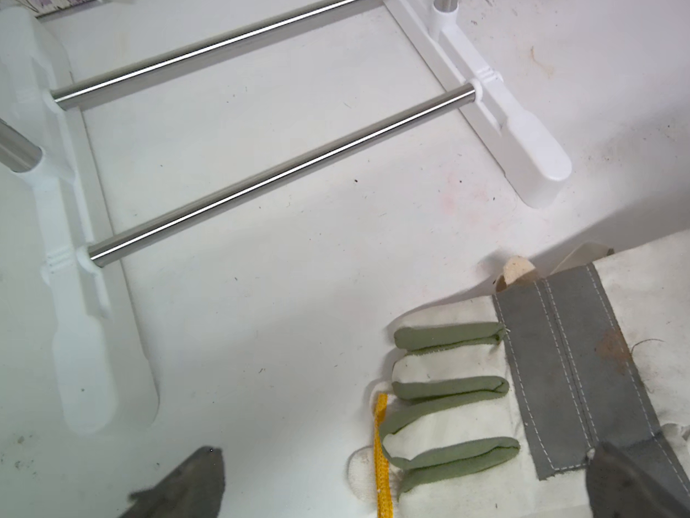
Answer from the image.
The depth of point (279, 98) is 0.395 m.
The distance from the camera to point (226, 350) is 0.308 m.
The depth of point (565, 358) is 0.236 m.
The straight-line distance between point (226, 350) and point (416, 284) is 0.156 m.
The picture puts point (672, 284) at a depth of 0.227 m.
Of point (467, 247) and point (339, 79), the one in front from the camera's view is point (467, 247).
